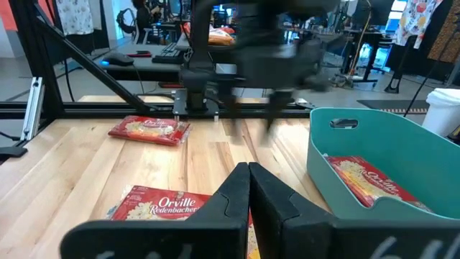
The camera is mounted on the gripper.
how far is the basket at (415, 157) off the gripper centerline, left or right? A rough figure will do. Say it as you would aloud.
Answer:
right: thirty-one centimetres
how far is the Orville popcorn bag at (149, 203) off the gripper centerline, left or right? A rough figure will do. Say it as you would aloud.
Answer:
left: thirteen centimetres
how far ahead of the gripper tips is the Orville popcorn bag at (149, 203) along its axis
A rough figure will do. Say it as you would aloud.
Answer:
nineteen centimetres
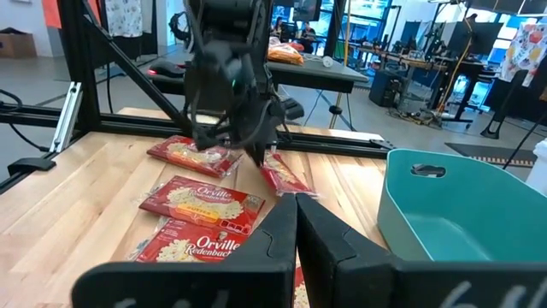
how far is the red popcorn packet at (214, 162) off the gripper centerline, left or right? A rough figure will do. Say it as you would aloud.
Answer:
left: twelve centimetres
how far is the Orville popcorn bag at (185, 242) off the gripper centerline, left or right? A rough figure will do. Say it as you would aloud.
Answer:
left: twelve centimetres
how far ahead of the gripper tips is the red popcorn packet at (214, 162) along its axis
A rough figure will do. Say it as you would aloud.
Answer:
forty-one centimetres
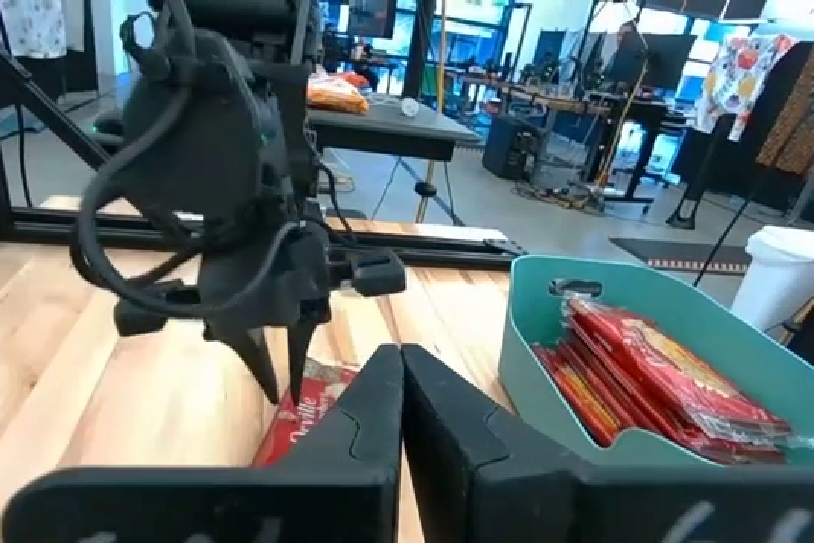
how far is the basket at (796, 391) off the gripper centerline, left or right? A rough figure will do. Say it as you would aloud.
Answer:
right: thirty-one centimetres
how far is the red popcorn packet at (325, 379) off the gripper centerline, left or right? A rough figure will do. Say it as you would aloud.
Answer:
left: four centimetres
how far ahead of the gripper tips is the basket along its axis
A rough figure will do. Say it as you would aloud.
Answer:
twenty-one centimetres
